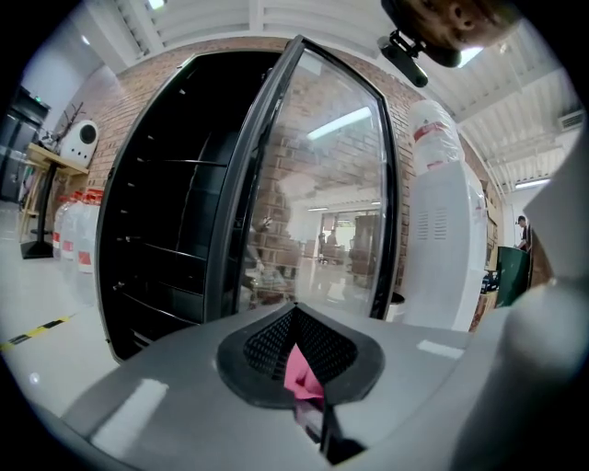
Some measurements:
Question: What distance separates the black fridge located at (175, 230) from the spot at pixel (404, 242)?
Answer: 1131 mm

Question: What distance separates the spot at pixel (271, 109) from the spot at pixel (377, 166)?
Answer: 296 mm

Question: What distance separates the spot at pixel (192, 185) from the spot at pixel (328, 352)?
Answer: 653 mm

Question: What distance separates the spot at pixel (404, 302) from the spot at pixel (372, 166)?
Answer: 470 mm

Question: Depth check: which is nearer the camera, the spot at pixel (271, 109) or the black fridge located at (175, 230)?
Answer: the spot at pixel (271, 109)

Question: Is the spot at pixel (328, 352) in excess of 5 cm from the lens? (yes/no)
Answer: yes

